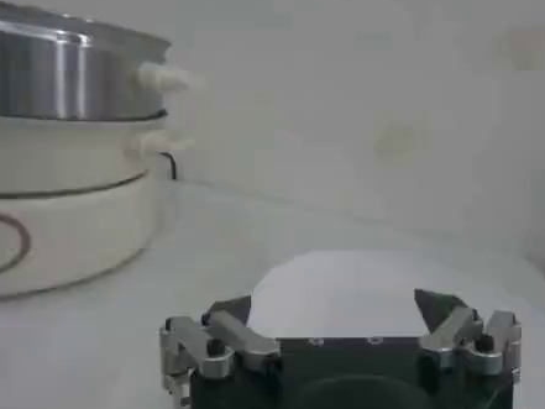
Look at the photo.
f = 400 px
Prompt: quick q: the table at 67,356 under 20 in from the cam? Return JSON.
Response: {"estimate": true}

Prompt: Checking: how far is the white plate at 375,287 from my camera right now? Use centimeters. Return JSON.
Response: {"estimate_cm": 43.4}

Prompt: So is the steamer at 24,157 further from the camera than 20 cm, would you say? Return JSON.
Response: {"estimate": true}

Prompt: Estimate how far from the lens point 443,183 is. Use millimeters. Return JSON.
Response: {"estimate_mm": 632}

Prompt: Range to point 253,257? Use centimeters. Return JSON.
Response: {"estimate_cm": 48.7}

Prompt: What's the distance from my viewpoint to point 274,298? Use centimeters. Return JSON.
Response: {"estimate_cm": 36.5}

